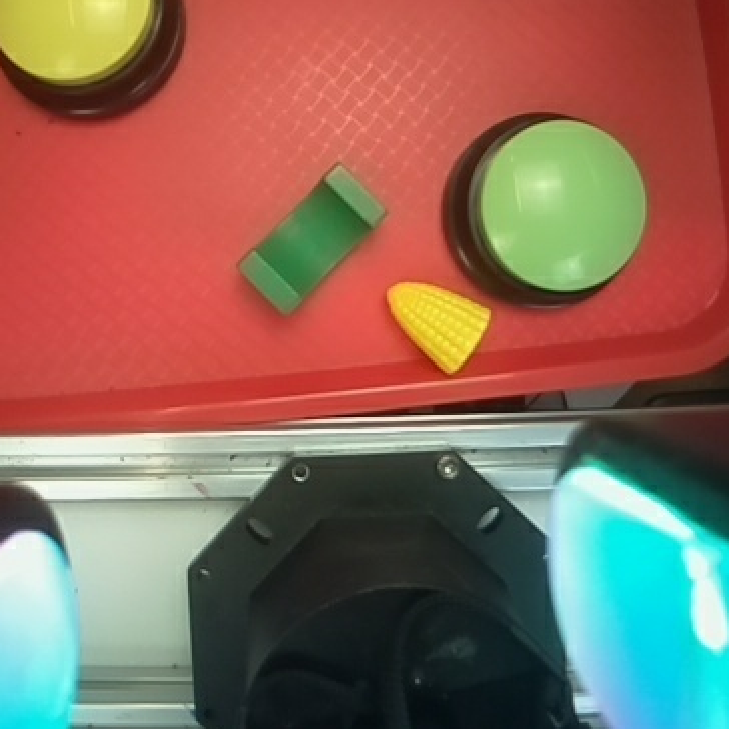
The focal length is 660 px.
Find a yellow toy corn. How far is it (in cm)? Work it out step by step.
Position in the image: (439, 325)
Edge pixels: (387, 301), (478, 346)
Span in pixels = sqrt((478 - 387)^2 + (346 - 301)^2) = 102 px
Physical span ≈ 4.4 cm
Distance = focal length * physical span / span in pixels = 660 * 4.4 / 102 = 28.5 cm
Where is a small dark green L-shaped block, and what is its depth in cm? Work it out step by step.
Position in the image: (311, 239)
Edge pixels: (261, 292), (365, 189)
Span in pixels = sqrt((365 - 261)^2 + (292 - 189)^2) = 146 px
Physical span ≈ 6.0 cm
Distance = focal length * physical span / span in pixels = 660 * 6.0 / 146 = 27.1 cm
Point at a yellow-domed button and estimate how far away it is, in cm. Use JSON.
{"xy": [77, 3], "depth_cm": 26.6}
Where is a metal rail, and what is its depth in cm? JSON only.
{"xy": [313, 447], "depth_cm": 28.3}
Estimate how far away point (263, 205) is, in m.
0.30
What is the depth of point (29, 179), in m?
0.30
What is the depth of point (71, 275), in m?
0.30
